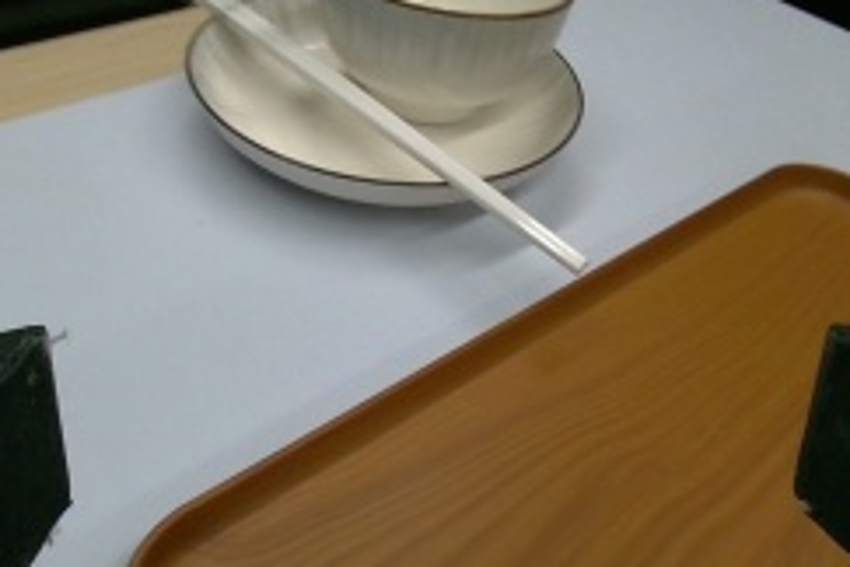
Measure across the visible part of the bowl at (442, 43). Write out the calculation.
True size: about 10.0 cm
Opposite edges: (323, 26), (561, 26)
Size in pixels = 561 - 323 = 238 px
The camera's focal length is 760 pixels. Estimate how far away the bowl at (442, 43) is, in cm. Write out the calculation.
Depth = focal length * true size / size in pixels = 760 * 10.0 / 238 = 31.9 cm
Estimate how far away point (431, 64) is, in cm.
31.0
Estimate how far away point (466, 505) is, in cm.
22.7
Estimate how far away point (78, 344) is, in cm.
25.6
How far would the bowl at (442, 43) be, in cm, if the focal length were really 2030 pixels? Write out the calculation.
Depth = focal length * true size / size in pixels = 2030 * 10.0 / 238 = 85.3 cm
